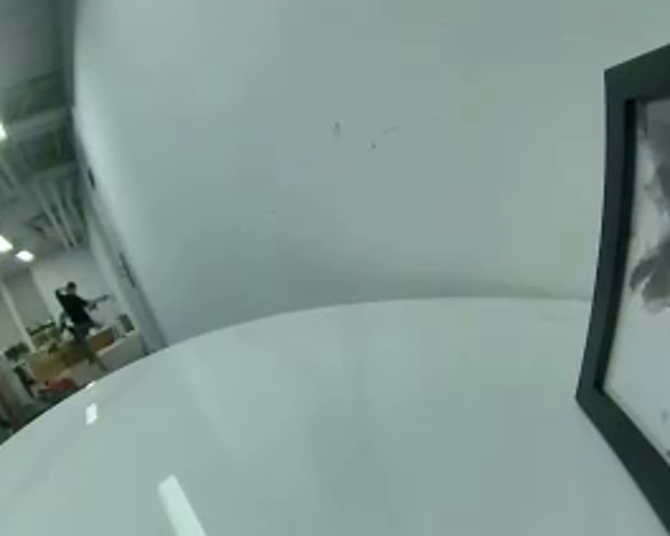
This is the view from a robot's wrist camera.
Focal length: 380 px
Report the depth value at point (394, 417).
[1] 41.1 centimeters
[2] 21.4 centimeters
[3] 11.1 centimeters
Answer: [2] 21.4 centimeters
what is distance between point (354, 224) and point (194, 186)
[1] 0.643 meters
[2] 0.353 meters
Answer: [1] 0.643 meters
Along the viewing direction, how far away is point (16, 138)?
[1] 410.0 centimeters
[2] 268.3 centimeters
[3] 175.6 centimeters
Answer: [2] 268.3 centimeters
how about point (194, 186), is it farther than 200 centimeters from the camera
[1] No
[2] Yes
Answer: [1] No
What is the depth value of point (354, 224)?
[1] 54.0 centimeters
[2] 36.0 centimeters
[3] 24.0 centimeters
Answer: [1] 54.0 centimeters
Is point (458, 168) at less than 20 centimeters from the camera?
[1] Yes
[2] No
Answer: [2] No
